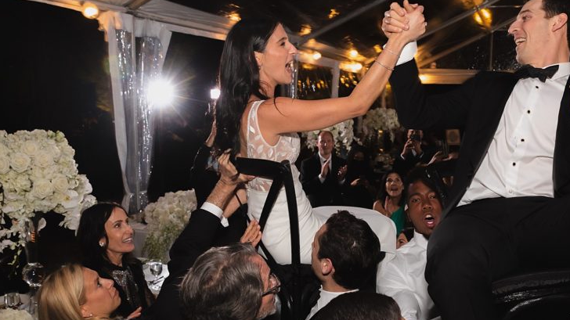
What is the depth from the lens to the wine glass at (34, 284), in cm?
292.8
